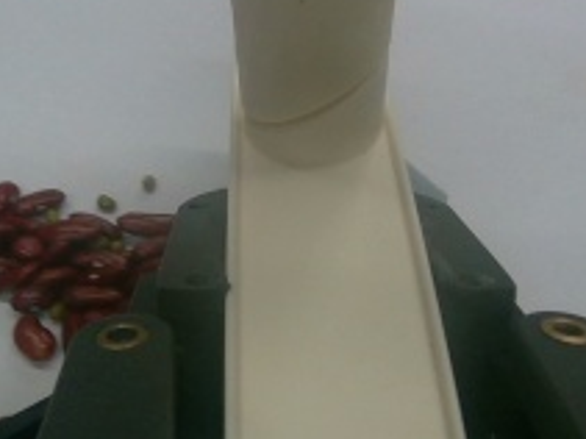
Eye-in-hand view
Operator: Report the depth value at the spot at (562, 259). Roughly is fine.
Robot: 17 cm
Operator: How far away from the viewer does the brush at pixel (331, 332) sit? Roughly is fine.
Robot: 8 cm
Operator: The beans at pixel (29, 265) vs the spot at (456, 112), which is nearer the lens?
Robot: The beans at pixel (29, 265)
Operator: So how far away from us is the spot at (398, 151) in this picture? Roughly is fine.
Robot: 10 cm
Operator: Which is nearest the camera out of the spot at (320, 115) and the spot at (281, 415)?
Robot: The spot at (281, 415)
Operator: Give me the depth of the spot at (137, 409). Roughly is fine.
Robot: 6 cm
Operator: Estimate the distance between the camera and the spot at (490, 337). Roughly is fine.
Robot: 8 cm
